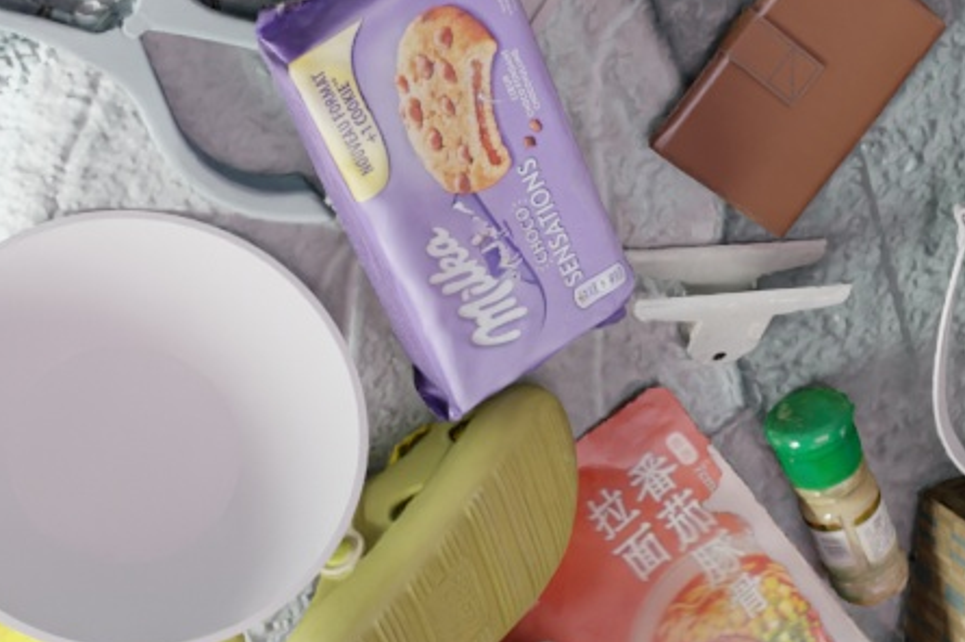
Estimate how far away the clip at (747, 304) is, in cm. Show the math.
Endpoints: (633, 304), (851, 293)
Physical size ~ 9.6 cm
Size in the image = sqrt((851 - 633)**2 + (304 - 293)**2) = 218 px
Focal length ~ 1990 px
Depth = focal length * physical size / size in the image = 1990 * 9.6 / 218 = 87.6 cm
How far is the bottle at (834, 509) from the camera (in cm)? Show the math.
Endpoints: (796, 388), (873, 607)
Physical size ~ 10.9 cm
Size in the image = sqrt((873 - 796)**2 + (607 - 388)**2) = 232 px
Depth = focal length * physical size / size in the image = 1990 * 10.9 / 232 = 93.5 cm
